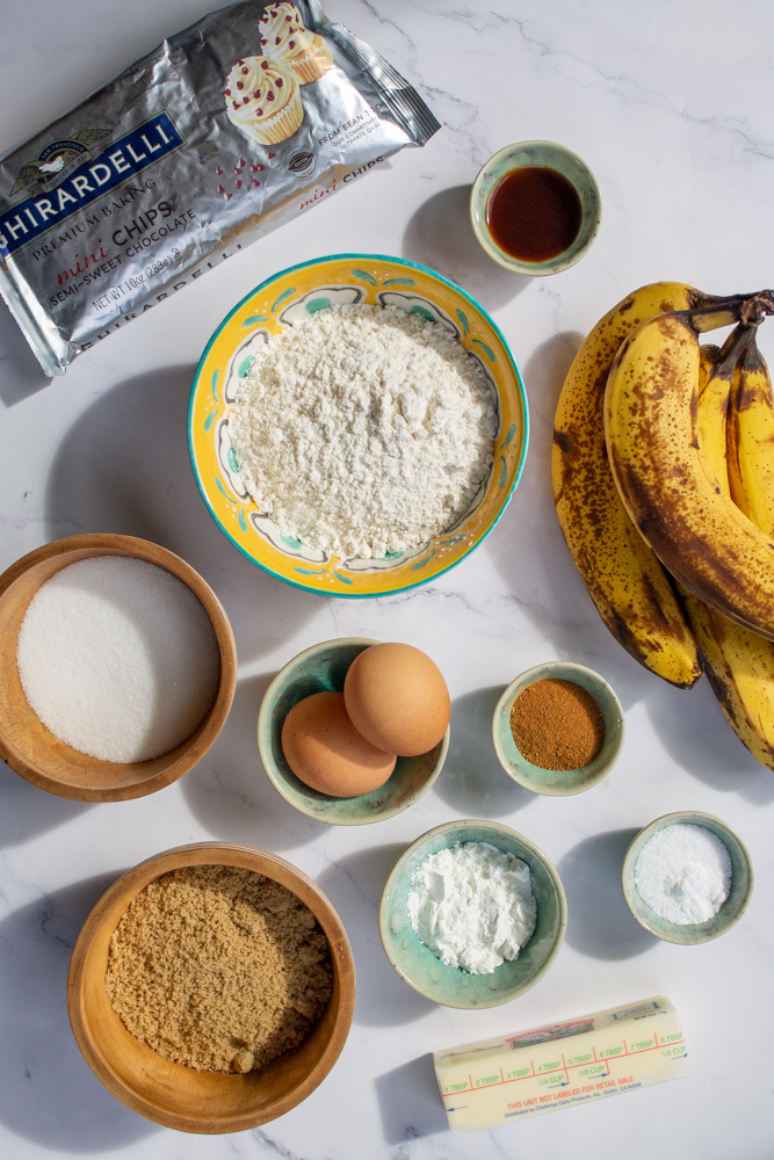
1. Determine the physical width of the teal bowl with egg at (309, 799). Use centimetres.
8.7 centimetres
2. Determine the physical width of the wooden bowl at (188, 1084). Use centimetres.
13.0 centimetres
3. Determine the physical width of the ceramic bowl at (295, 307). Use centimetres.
15.6 centimetres
